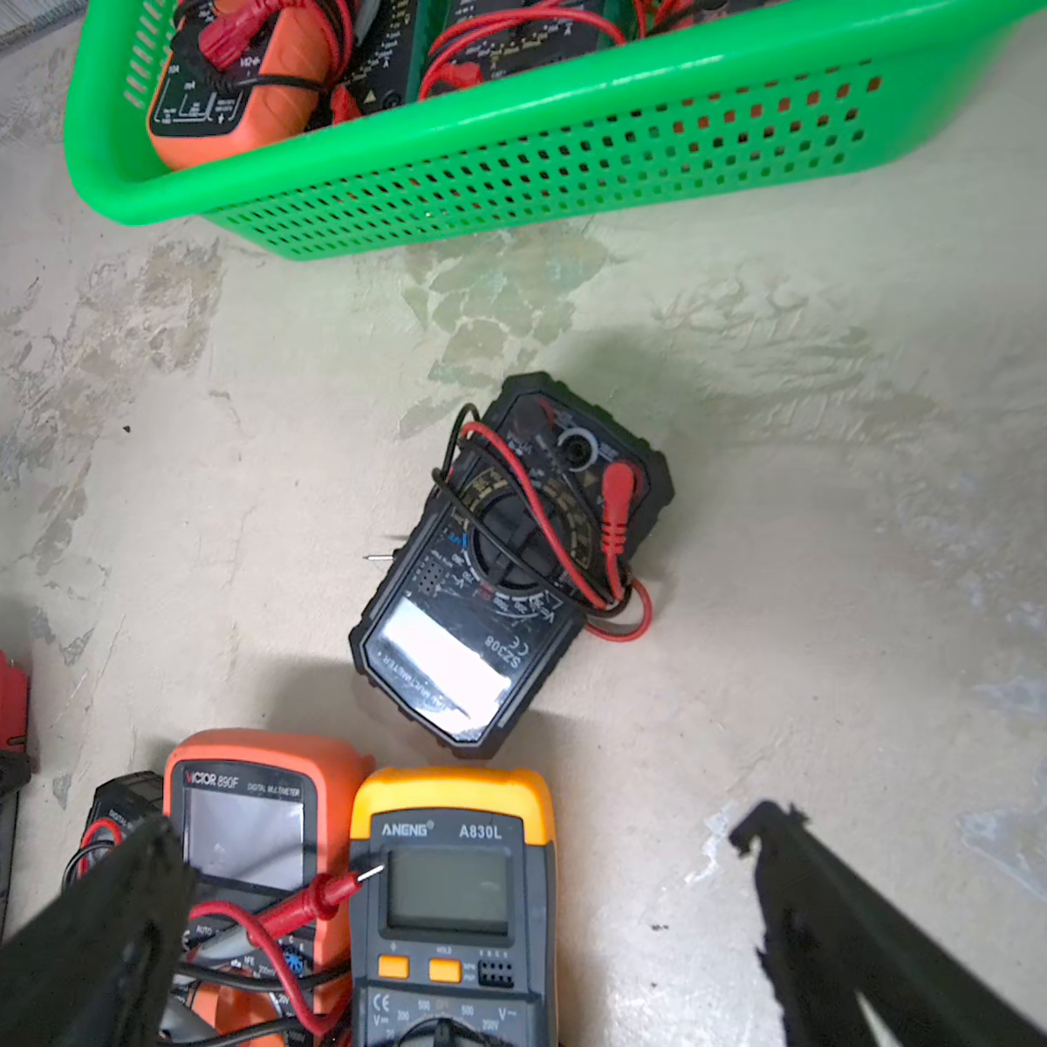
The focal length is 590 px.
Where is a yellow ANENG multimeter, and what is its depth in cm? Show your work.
Location: (455, 913)
Opposite edges: (349, 908), (554, 906)
Apparent size = √((554 - 349)² + (908 - 906)²) = 205 px
Actual size ≈ 6.9 cm
Depth = focal length × actual size / apparent size = 590 × 6.9 / 205 = 19.9 cm
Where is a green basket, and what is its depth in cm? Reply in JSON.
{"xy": [619, 133], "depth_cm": 19.1}
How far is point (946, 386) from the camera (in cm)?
19.2
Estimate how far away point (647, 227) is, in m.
0.246
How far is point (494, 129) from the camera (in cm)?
16.7
